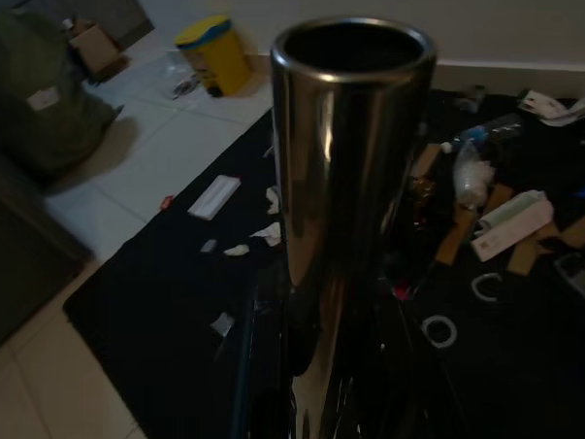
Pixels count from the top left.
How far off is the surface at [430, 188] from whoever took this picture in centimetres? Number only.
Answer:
77.1
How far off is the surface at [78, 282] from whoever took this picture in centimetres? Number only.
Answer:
112.0
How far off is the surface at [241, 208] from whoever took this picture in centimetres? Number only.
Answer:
107.6
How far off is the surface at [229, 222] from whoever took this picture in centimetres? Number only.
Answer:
105.1
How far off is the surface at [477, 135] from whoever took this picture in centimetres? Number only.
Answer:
88.0
